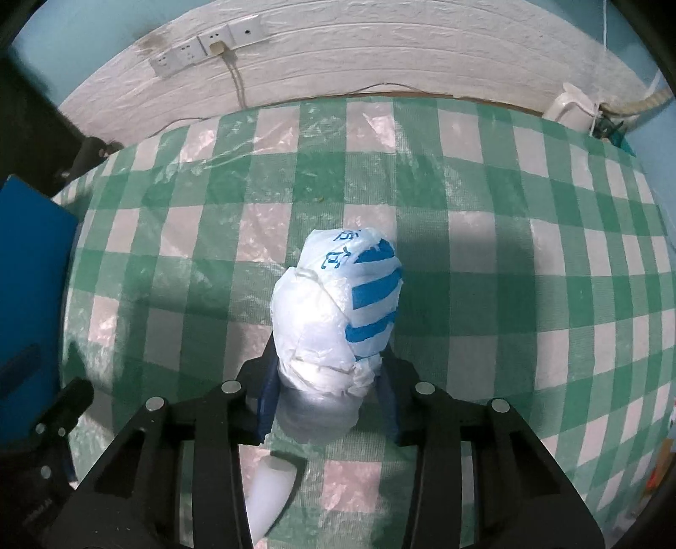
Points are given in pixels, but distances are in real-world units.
The direct distance between the spot at (159, 376) and the spot at (246, 193) works out to 0.127 m.
Seen from the camera, the spot at (178, 158) lies at a depth of 0.157 m.
The spot at (131, 259) sits 0.147 m from the camera.
The camera is separated from the spot at (159, 376) by 0.128 m.
Judging by eye, the spot at (250, 390) is 0.078 m from the camera.
The camera is separated from the spot at (246, 193) by 0.149 m.
Relative to the camera, the spot at (188, 239) sits at a depth of 0.148 m.
